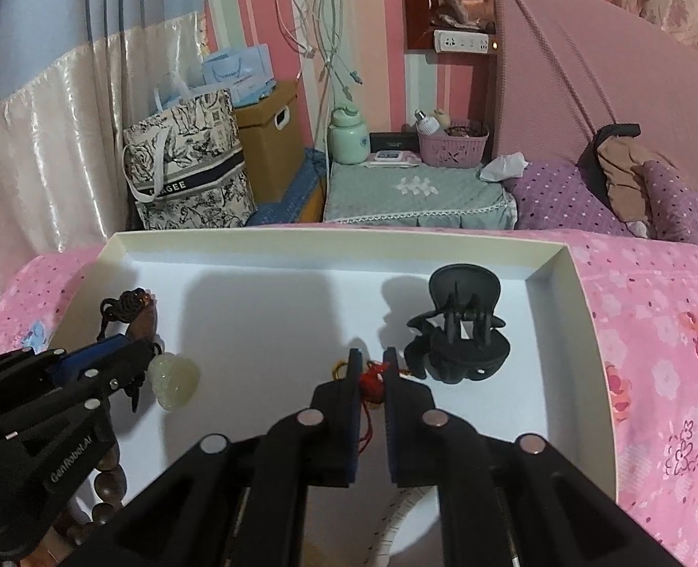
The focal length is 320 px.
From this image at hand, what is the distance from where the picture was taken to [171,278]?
0.21 meters

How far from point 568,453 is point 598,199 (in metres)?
0.76

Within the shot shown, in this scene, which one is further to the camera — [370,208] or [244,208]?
[370,208]

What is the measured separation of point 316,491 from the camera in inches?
4.79

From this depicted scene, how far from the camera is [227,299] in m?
0.20

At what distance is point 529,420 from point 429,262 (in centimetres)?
10.5

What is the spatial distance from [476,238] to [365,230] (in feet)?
0.20

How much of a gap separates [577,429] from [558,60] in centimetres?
85.7

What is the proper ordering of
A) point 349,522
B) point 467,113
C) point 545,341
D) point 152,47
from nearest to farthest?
point 349,522 → point 545,341 → point 152,47 → point 467,113

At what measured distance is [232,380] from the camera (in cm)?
16.1

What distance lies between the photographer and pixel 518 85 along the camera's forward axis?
58.7 cm

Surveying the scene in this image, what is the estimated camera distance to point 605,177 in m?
0.59

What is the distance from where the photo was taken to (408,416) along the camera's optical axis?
3.23 inches

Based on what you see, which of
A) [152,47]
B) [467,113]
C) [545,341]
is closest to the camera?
[545,341]

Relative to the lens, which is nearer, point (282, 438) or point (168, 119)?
point (282, 438)

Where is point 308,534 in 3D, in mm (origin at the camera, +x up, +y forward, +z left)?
(-113, 108, 21)

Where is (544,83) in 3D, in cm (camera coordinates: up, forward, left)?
(50.4, 56.6, -48.5)

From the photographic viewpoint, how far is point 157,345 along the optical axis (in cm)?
16.8

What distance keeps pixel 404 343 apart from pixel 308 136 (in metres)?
0.91

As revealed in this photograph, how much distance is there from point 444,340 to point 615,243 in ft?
0.63

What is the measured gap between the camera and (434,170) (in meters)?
0.81

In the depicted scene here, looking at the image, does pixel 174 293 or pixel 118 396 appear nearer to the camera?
pixel 118 396

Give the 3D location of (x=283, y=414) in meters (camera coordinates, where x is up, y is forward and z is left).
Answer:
(-0.066, 0.147, 0.034)
